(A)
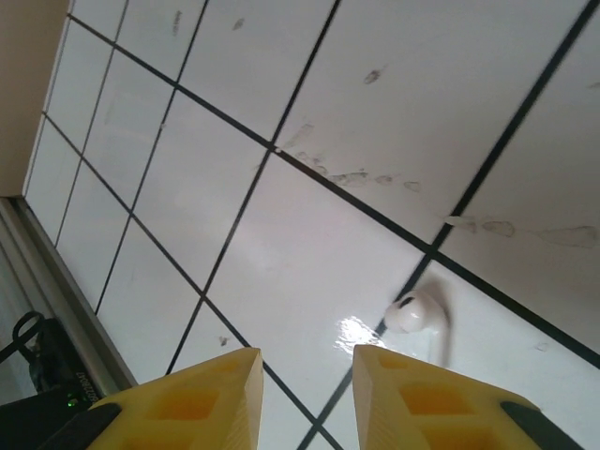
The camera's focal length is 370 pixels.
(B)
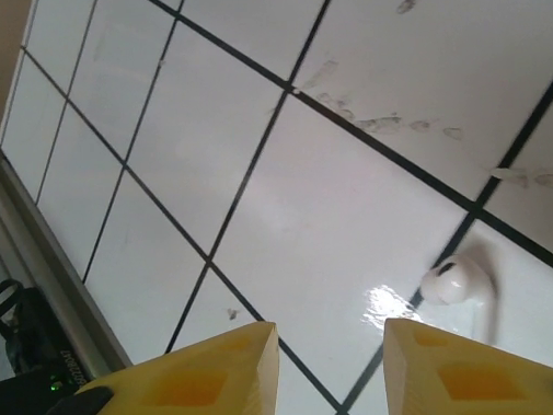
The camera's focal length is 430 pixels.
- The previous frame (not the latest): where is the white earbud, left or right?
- Right
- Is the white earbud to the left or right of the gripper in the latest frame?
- Right
